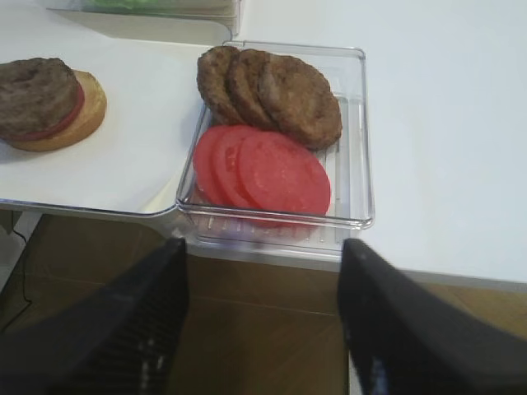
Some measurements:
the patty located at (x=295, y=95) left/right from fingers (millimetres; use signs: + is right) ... 26
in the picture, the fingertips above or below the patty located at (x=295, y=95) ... below
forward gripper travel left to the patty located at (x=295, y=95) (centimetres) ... 24
